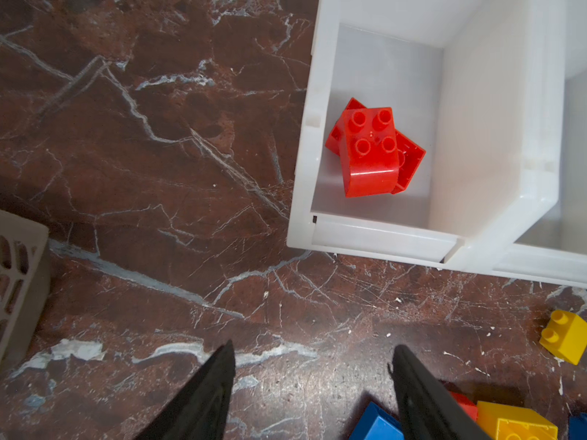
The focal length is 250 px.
<question>which way from the gripper is the yellow lego at x=567, y=333 in the image, left or right?</question>
<answer>right</answer>
<question>To get the yellow lego at x=567, y=333 to the blue lego at x=584, y=424, which way does it have to go in the frame: down or up?</question>
<answer>down</answer>
<question>Which side should the blue lego at x=584, y=424 be moved toward, right or left in this photo, to come in line with the gripper?</question>
<answer>left</answer>
<question>If the gripper moves 2cm forward, will its fingertips overshoot the blue lego at x=584, y=424?</question>
<answer>No</answer>
